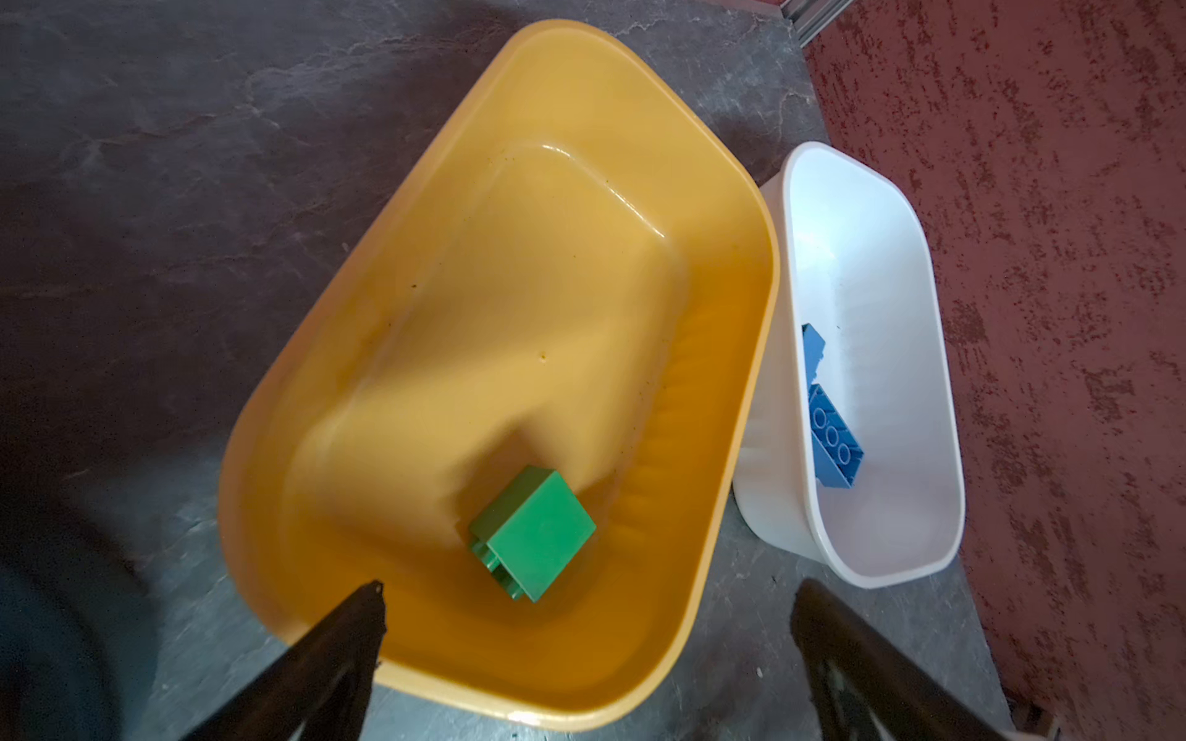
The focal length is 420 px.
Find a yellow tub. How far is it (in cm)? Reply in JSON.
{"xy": [537, 320], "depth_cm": 21.8}
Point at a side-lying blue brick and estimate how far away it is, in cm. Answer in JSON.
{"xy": [837, 451], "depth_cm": 28.5}
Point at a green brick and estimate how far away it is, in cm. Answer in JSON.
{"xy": [533, 528], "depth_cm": 16.9}
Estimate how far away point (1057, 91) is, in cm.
32.3
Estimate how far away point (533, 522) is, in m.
0.169
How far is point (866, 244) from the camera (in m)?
0.333
